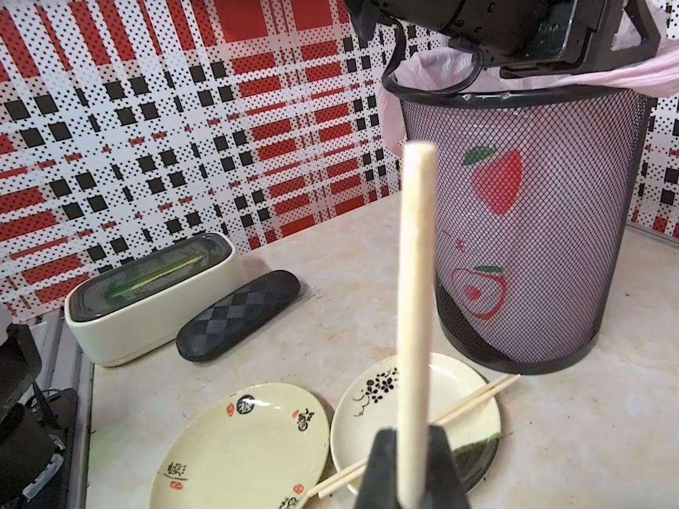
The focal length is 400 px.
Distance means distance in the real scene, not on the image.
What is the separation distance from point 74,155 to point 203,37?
24.2 cm

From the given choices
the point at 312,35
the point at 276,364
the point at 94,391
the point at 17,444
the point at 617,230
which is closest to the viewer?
the point at 617,230

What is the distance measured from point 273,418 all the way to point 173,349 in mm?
201

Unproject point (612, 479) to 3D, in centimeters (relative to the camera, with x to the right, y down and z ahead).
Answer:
(21.9, 16.8, 28.9)

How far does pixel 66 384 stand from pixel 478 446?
1.612 ft

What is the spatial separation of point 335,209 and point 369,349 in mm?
411

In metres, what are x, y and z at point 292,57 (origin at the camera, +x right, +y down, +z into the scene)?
(-0.074, -0.315, 0.687)

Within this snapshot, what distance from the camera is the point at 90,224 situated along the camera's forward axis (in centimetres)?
67.0

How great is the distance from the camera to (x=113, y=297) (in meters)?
0.550

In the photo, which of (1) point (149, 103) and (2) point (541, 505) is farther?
(1) point (149, 103)

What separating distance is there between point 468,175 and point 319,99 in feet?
1.635

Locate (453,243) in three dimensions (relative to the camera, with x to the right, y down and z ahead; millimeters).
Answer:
(107, -10, 353)

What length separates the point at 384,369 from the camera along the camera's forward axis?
1.391 ft

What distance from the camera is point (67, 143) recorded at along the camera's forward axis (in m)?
0.618

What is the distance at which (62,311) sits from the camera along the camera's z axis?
69.8 cm

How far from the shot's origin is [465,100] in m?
0.257

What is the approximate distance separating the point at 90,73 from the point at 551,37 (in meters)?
0.606

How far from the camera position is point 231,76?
2.173 ft

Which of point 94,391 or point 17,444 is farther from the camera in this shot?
point 94,391

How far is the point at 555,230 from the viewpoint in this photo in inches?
11.73

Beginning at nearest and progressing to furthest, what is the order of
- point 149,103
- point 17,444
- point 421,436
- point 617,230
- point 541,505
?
point 421,436 < point 541,505 < point 617,230 < point 17,444 < point 149,103

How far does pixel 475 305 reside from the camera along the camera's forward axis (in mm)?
372

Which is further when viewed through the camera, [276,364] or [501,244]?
[276,364]
